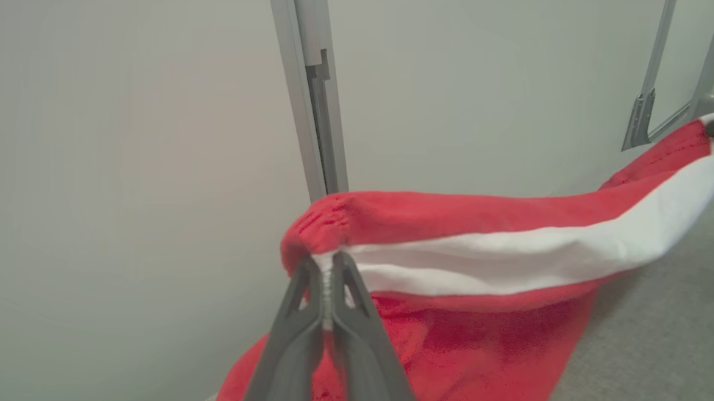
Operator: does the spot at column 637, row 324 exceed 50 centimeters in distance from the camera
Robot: no
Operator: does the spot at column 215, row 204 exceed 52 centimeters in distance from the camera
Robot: no
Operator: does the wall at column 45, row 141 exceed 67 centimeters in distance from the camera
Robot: no
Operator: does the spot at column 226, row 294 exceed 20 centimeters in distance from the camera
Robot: yes
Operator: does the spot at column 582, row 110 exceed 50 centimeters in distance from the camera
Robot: yes
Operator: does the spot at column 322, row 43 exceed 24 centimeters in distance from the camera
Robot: yes
